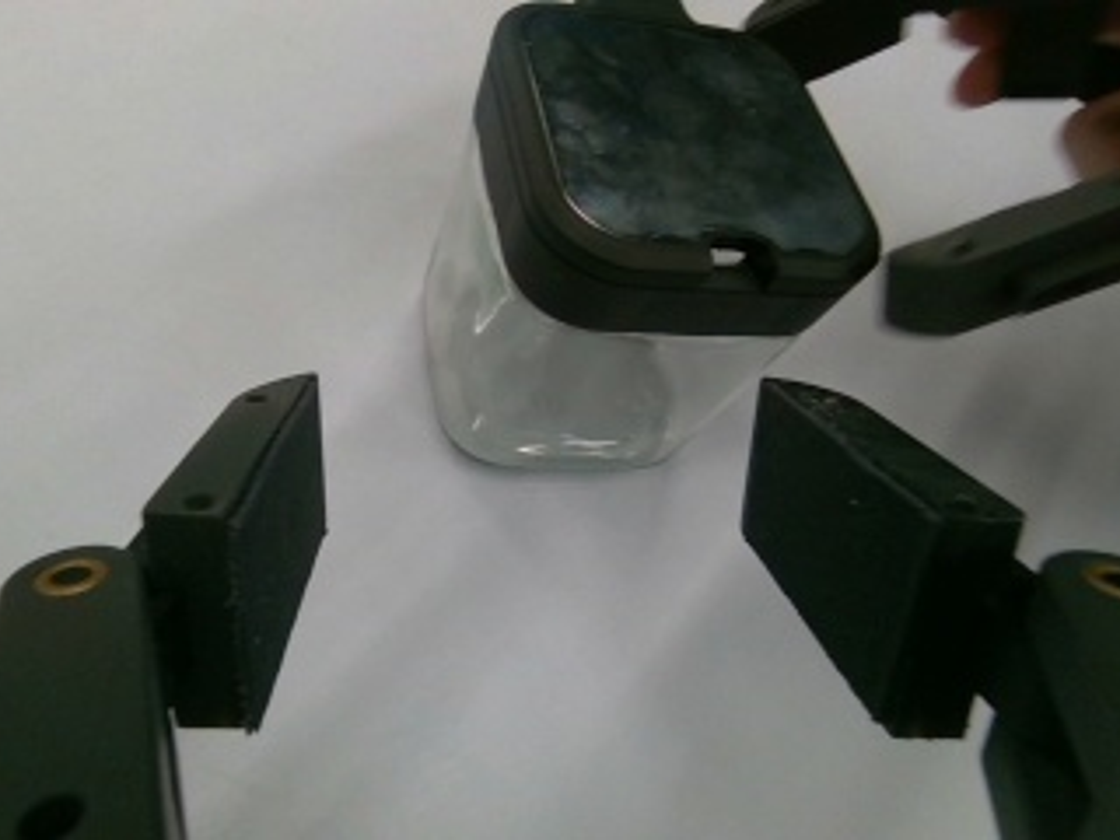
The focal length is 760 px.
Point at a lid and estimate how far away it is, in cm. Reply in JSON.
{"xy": [687, 222], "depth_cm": 13.5}
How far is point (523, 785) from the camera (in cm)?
16.3
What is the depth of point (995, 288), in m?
0.135
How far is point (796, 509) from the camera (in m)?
0.093
